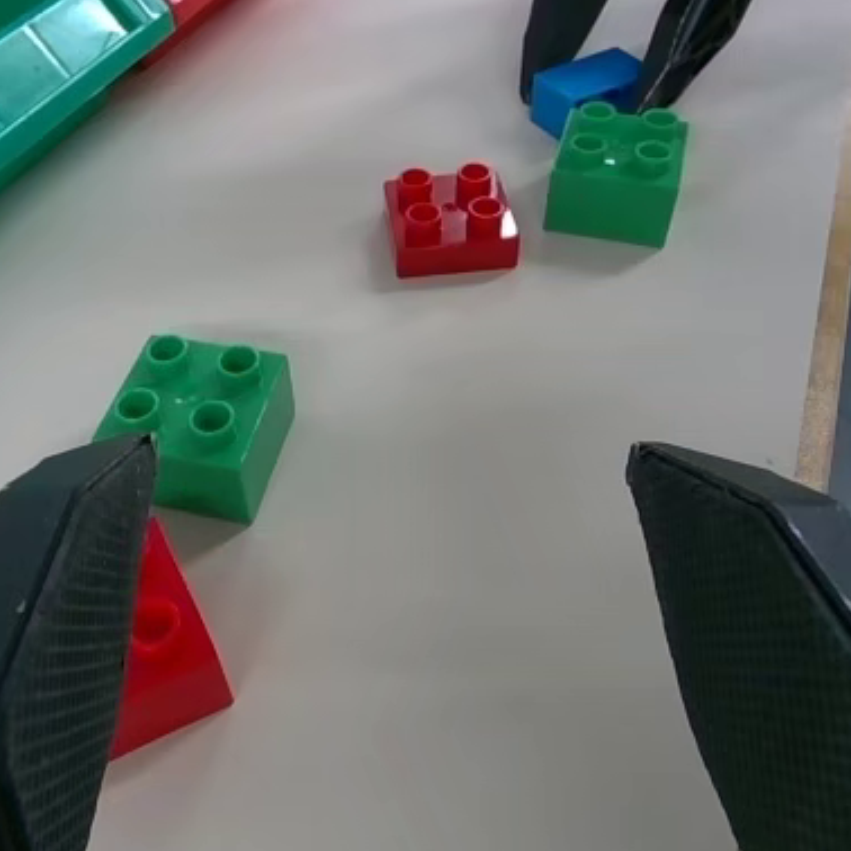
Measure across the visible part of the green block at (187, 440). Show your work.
Actual size ≈ 3.5 cm
Opposite edges: (163, 505), (224, 347)
Size in pixels = √((224 - 163)² + (505 - 347)²) = 169 px
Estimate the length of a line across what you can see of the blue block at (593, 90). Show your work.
Actual size ≈ 3.3 cm
Opposite edges: (529, 112), (638, 75)
Size in pixels = √((638 - 529)² + (112 - 75)²) = 115 px
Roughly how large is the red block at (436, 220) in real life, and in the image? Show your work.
Actual size ≈ 3.1 cm
Opposite edges: (388, 225), (509, 214)
Size in pixels = √((509 - 388)² + (225 - 214)²) = 121 px
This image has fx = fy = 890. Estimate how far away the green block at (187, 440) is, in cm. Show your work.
Depth = focal length · actual size / size in pixels = 890 · 3.5 / 169 = 18.4 cm
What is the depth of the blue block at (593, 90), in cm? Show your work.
Depth = focal length · actual size / size in pixels = 890 · 3.3 / 115 = 25.5 cm
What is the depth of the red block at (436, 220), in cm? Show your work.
Depth = focal length · actual size / size in pixels = 890 · 3.1 / 121 = 22.8 cm
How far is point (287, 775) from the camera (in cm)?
14.4
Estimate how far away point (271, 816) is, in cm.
14.0
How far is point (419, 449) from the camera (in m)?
0.191
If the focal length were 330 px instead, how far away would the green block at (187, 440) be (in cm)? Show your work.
Depth = focal length · actual size / size in pixels = 330 · 3.5 / 169 = 6.8 cm
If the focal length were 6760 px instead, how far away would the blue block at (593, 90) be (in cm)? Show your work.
Depth = focal length · actual size / size in pixels = 6760 · 3.3 / 115 = 194.0 cm
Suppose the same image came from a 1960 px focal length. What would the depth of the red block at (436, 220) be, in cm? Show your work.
Depth = focal length · actual size / size in pixels = 1960 · 3.1 / 121 = 50.2 cm
